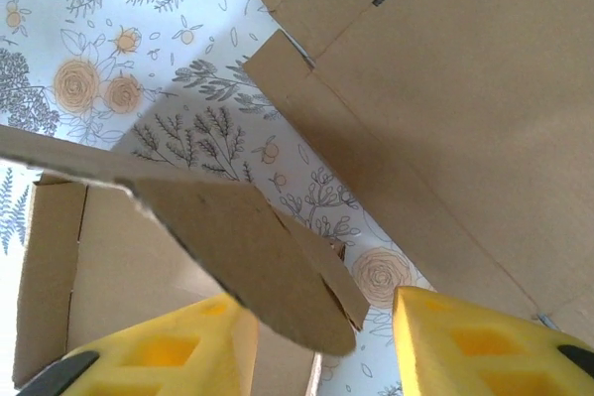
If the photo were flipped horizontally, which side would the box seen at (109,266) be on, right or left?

right

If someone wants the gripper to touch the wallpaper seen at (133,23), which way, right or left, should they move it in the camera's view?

left

